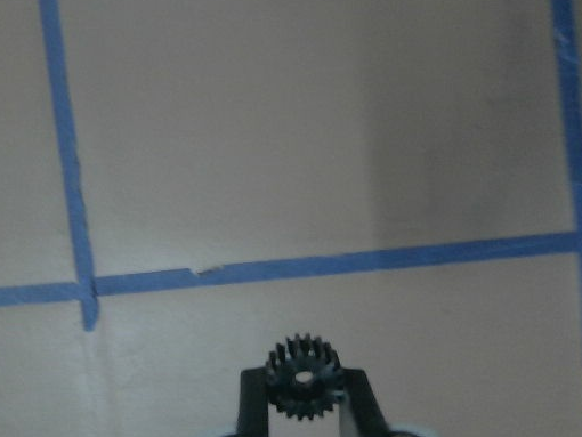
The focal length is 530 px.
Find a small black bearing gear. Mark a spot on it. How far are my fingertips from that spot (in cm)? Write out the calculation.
Where the fingertips would meet: at (302, 402), depth ≈ 16.0 cm
Small black bearing gear: at (305, 379), depth ≈ 14.6 cm
Forward = object depth - fingertip depth = 14.6 - 16.0 = -1.4 cm
Right of the fingertips ≈ 0.0 cm
Down from the fingertips ≈ -1.1 cm
Distance = √(forward² + right² + down²) = √((-1.4)² + 0.0² + (-1.1)²) = 1.8 cm
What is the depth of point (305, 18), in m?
0.253
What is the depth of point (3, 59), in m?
0.268
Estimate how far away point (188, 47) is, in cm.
25.9
